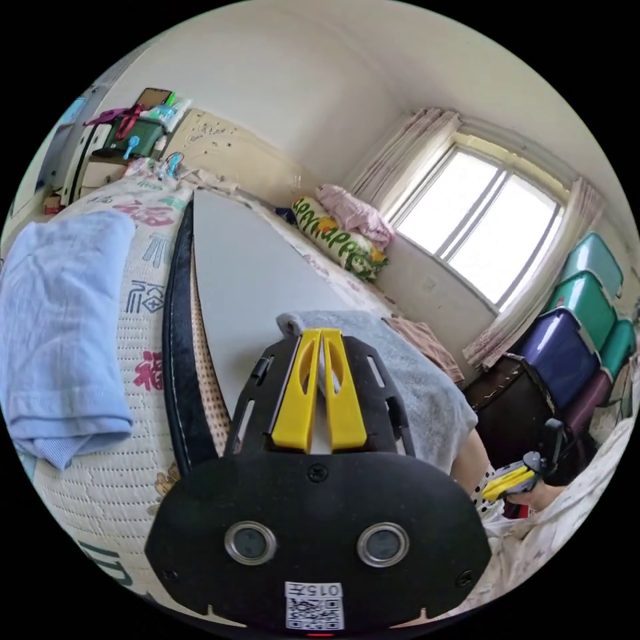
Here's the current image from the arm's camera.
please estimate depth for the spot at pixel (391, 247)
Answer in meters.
Maybe 1.792 m.
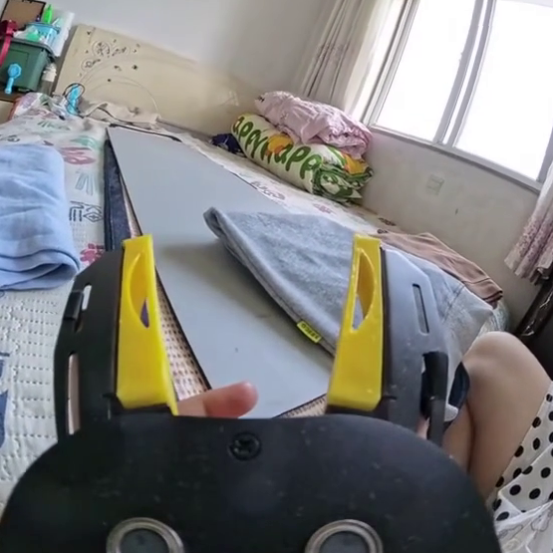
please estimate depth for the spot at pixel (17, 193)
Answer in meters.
Maybe 0.259 m.
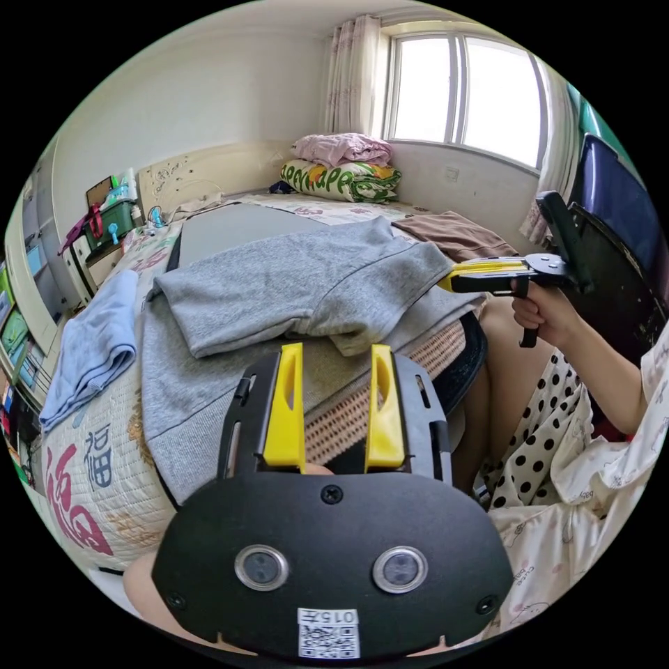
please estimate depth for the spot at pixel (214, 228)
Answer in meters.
Maybe 0.676 m.
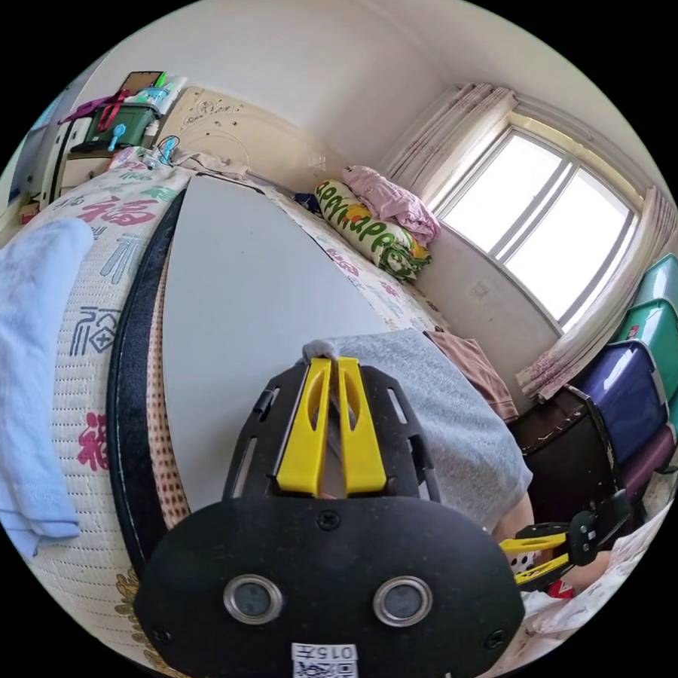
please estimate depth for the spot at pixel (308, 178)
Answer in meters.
Maybe 1.784 m.
